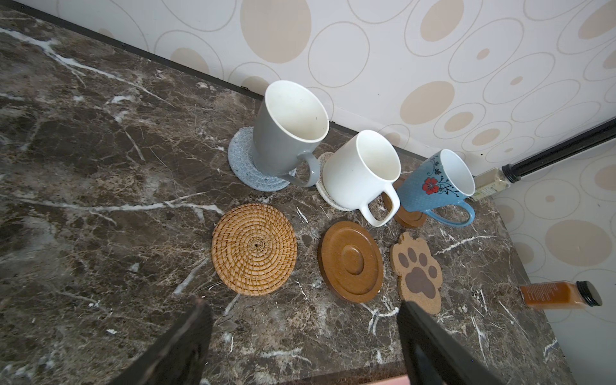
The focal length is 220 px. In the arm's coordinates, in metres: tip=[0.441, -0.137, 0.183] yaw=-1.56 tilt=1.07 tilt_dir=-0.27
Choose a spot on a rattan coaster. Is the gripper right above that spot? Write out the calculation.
Rattan coaster: at (253, 248)
Going straight down, the gripper lands at: (230, 325)
Gap right in the picture: about 0.014 m
Gap up in the picture: about 0.077 m
Picture right, in the arm's axes = (cos(yaw), sin(yaw)) = (cos(-1.56), sin(-1.56)) = (0.011, -1.000)
Picture up, in the arm's axes = (-sin(yaw), cos(yaw)) = (1.000, 0.011)
Move = gap right * picture right + gap up * picture up = 0.014 * (0.011, -1.000) + 0.077 * (1.000, 0.011) = (0.077, -0.013) m
Goal = tip + move = (0.441, -0.137) + (0.077, -0.013) = (0.518, -0.150) m
Distance to move = sqrt(0.077^2 + (-0.013)^2) = 0.078 m
Lined up (within 0.02 m)? 0.078 >= 0.02, so no
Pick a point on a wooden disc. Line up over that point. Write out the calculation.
Wooden disc: at (350, 261)
Going straight down, the gripper lands at: (230, 325)
Gap right in the picture: about 0.157 m
Gap up in the picture: about 0.075 m
Picture right, in the arm's axes = (cos(yaw), sin(yaw)) = (cos(-1.56), sin(-1.56)) = (0.011, -1.000)
Picture up, in the arm's axes = (-sin(yaw), cos(yaw)) = (1.000, 0.011)
Move = gap right * picture right + gap up * picture up = 0.157 * (0.011, -1.000) + 0.075 * (1.000, 0.011) = (0.077, -0.156) m
Goal = tip + move = (0.441, -0.137) + (0.077, -0.156) = (0.518, -0.293) m
Distance to move = sqrt(0.077^2 + (-0.156)^2) = 0.174 m
Lined up before the move (within 0.02 m)? 0.174 >= 0.02, so no
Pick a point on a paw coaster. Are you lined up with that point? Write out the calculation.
Paw coaster: at (416, 271)
Going straight down, the gripper lands at: (230, 325)
Gap right in the picture: about 0.292 m
Gap up in the picture: about 0.073 m
Picture right, in the arm's axes = (cos(yaw), sin(yaw)) = (cos(-1.56), sin(-1.56)) = (0.011, -1.000)
Picture up, in the arm's axes = (-sin(yaw), cos(yaw)) = (1.000, 0.011)
Move = gap right * picture right + gap up * picture up = 0.292 * (0.011, -1.000) + 0.073 * (1.000, 0.011) = (0.076, -0.291) m
Goal = tip + move = (0.441, -0.137) + (0.076, -0.291) = (0.517, -0.428) m
Distance to move = sqrt(0.076^2 + (-0.291)^2) = 0.301 m
Lined up (within 0.02 m)? 0.301 >= 0.02, so no
